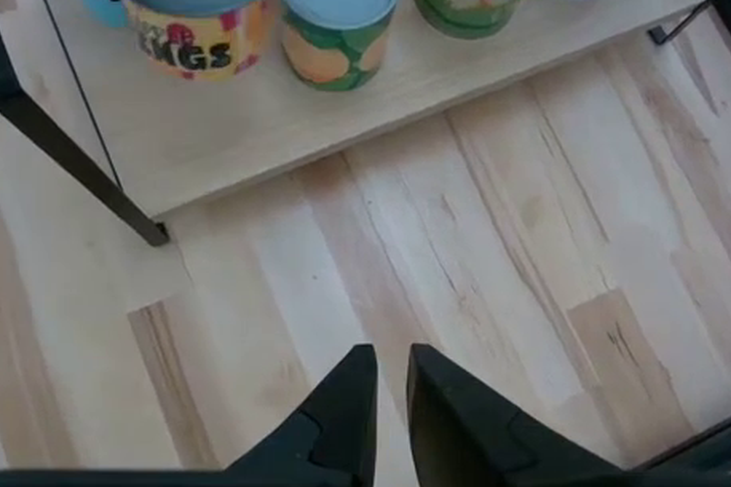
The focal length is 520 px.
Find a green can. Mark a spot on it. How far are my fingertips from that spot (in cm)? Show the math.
Where the fingertips would meet: at (395, 368), depth ~ 10.9 cm
Green can: at (468, 13), depth ~ 30.7 cm
Forward = object depth - fingertip depth = 30.7 - 10.9 = 19.8 cm
Right of the fingertips ~ 6.3 cm
Down from the fingertips ~ -17.7 cm
Total distance = sqrt(forward**2 + right**2 + down**2) = sqrt(19.8**2 + 6.3**2 + (-17.7)**2) = 27.3 cm
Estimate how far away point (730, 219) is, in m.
0.364
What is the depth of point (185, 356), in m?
0.316
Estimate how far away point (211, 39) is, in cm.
23.0
